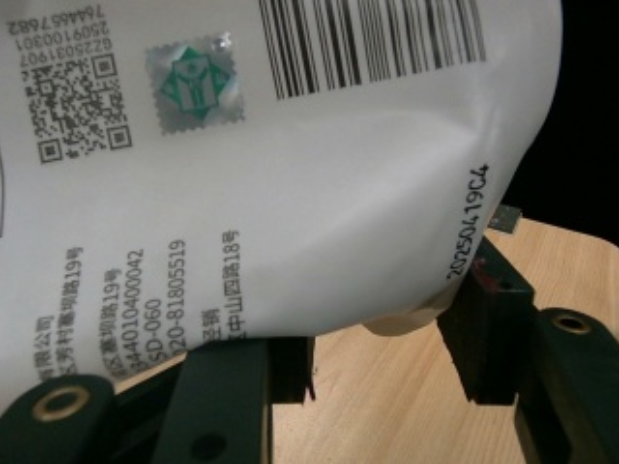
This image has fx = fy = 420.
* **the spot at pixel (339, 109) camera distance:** 2.4 inches.
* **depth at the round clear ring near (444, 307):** Not visible.
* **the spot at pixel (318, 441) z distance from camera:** 7.6 inches.
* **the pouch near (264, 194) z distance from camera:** 2.4 inches.
